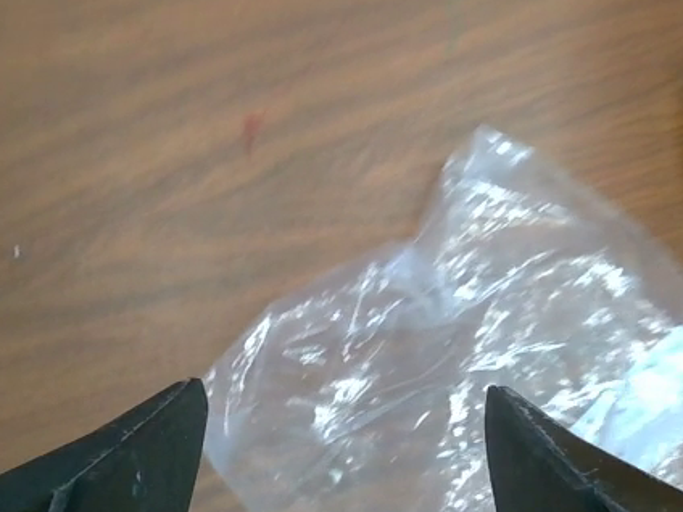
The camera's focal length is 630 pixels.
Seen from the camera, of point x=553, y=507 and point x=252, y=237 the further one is point x=252, y=237.
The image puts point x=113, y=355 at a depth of 33.3 cm.
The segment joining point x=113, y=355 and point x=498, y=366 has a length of 20.6 cm.
